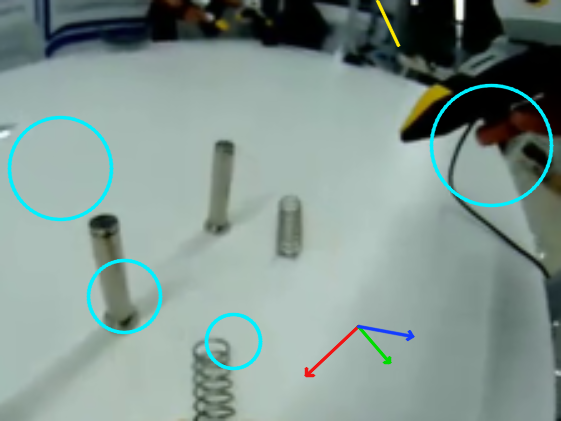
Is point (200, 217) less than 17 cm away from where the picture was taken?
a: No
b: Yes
a
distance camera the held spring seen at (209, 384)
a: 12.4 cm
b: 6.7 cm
a
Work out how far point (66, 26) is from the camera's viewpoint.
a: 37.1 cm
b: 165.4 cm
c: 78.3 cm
b
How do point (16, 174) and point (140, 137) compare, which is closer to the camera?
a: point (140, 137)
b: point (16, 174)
b
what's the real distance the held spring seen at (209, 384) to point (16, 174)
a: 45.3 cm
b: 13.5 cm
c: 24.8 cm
c
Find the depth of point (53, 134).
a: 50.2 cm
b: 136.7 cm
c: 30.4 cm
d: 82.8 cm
c
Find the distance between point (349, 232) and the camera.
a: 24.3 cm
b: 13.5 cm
a
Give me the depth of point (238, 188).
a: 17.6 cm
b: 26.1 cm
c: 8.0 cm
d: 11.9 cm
b
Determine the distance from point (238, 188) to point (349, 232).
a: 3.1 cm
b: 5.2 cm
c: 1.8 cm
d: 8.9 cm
d
